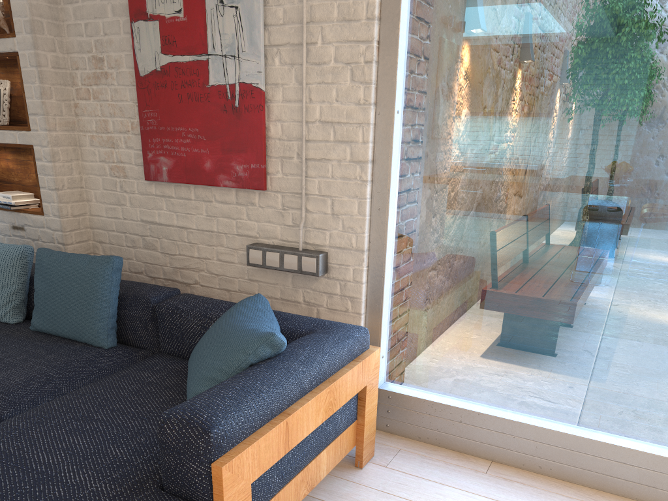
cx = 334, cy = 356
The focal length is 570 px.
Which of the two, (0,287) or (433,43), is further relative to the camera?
(0,287)

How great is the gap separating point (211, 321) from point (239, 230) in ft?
1.88

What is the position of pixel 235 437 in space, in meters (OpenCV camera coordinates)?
(-0.28, 0.23, 1.61)

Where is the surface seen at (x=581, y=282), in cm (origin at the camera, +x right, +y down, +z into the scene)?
(97, -29, 223)

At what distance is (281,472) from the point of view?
1.86 meters

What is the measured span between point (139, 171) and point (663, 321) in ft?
8.35

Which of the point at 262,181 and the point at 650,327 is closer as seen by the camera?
the point at 650,327

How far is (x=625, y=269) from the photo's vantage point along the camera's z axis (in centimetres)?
214

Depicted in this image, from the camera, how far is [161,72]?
2.68m

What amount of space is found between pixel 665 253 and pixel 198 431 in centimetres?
175

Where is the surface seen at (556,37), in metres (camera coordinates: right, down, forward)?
(0.79, -1.13, 2.01)

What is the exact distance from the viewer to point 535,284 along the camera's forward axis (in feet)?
7.58

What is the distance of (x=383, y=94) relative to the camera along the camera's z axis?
229 cm

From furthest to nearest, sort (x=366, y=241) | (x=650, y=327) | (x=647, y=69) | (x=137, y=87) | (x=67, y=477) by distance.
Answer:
(x=137, y=87) → (x=366, y=241) → (x=650, y=327) → (x=647, y=69) → (x=67, y=477)

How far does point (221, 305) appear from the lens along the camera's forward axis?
8.32 ft

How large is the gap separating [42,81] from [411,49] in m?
1.89

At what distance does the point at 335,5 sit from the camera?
2.24m

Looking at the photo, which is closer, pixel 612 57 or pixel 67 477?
pixel 67 477

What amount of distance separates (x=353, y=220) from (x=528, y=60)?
890 mm

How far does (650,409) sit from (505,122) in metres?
1.26

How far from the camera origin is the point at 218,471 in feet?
5.04

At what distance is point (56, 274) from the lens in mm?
2651

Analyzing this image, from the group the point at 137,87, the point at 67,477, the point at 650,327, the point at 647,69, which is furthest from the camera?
the point at 137,87
